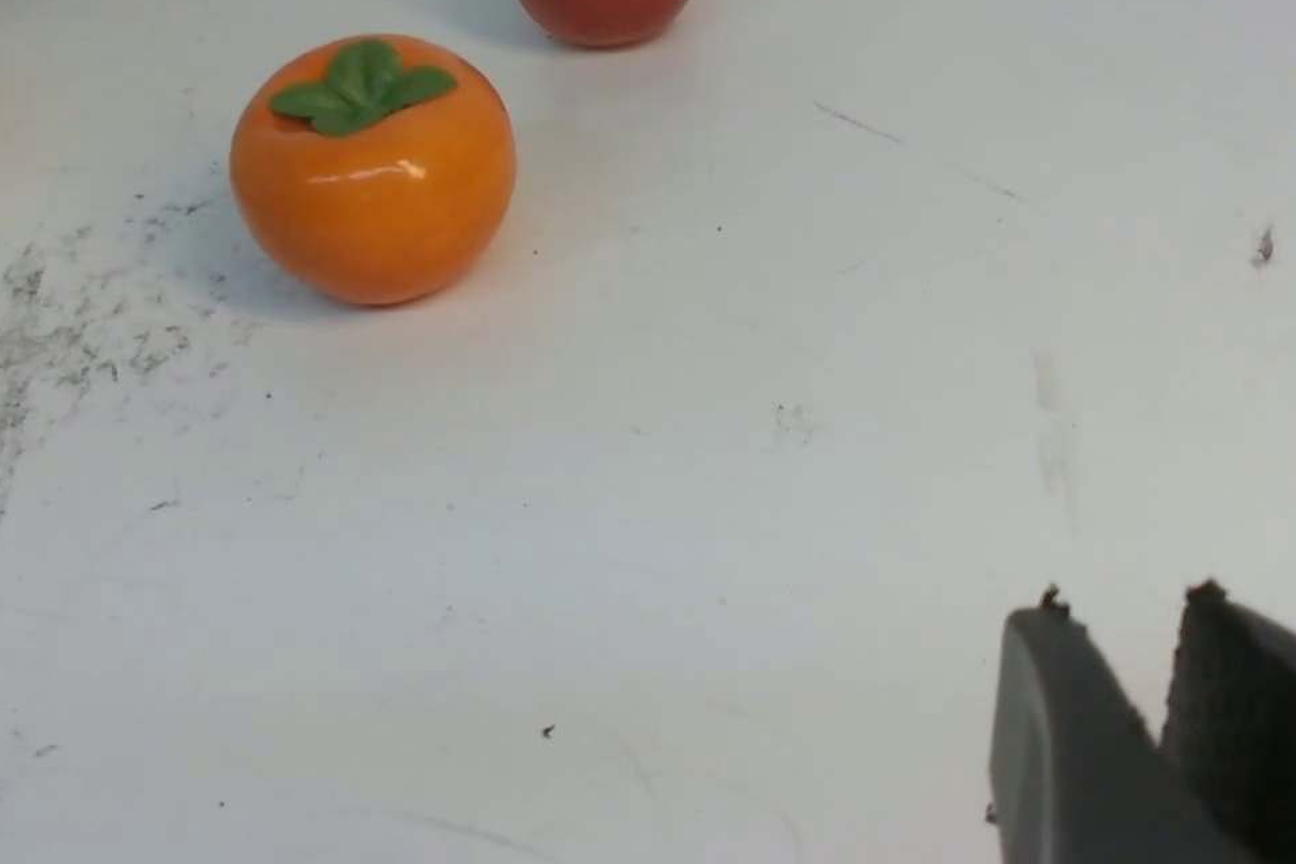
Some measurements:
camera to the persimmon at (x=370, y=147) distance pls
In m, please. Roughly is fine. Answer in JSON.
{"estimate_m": 0.33}
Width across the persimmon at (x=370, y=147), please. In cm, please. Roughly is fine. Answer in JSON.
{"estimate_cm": 8}
